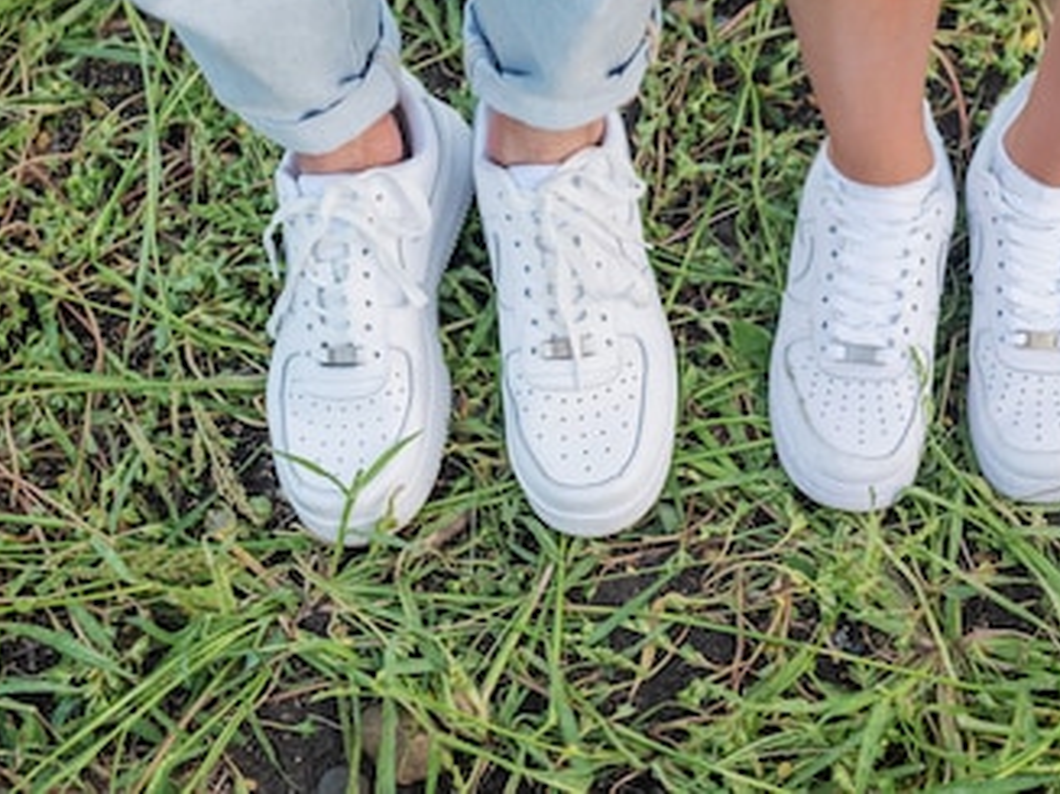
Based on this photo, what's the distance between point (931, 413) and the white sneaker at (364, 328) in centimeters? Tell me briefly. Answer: Close to 32 cm.
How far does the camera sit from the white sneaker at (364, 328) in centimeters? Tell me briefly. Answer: Approximately 159 cm.
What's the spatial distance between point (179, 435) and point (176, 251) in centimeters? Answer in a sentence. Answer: It's about 12 cm.
